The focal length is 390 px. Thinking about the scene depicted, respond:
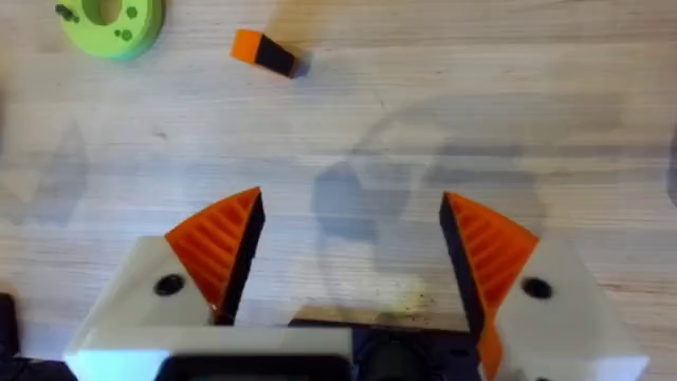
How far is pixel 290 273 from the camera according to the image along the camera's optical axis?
359 mm

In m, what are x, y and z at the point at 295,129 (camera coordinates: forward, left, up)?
(0.339, 0.042, 0.048)

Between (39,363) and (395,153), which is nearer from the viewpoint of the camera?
(395,153)

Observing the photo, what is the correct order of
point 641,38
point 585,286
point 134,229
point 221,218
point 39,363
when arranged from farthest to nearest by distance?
point 39,363 → point 134,229 → point 641,38 → point 221,218 → point 585,286

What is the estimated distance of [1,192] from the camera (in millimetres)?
390

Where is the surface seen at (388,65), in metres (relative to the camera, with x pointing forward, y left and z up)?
(0.320, -0.038, 0.099)

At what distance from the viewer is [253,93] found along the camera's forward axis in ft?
1.114

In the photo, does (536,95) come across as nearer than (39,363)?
Yes

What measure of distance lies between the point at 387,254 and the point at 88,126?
30.5 centimetres

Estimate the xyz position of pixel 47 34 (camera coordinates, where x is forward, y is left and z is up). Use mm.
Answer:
(358, 274, 140)

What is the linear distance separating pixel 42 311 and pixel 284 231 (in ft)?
0.914

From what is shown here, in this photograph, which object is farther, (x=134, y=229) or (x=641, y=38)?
(x=134, y=229)

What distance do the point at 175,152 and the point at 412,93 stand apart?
0.722 ft

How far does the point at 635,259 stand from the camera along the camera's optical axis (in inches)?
12.41

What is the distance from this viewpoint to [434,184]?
329mm

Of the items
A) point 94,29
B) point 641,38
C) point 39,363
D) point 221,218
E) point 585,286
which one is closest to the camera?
point 585,286

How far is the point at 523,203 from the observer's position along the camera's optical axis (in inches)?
12.65

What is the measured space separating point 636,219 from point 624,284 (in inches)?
2.16

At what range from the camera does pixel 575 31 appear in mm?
297

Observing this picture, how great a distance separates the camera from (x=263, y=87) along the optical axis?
13.28 inches

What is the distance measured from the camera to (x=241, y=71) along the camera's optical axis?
0.338 metres

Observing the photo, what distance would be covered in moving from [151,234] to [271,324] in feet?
0.473

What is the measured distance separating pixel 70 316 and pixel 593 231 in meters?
0.504
